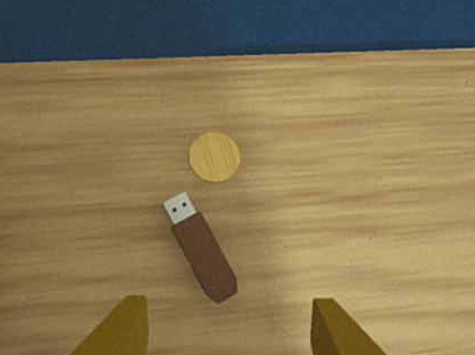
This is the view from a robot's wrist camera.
- How should I move — left/right, up/down — so the gripper aims at the coin? Use cm.
- left by 0.7 cm; up by 1.0 cm
- In a straight line, how far is the plug from the fingertips? Use cm.
- 8.8 cm
- how far sideways is pixel (159, 230) from the tool tip
Use cm.
- left by 3.3 cm
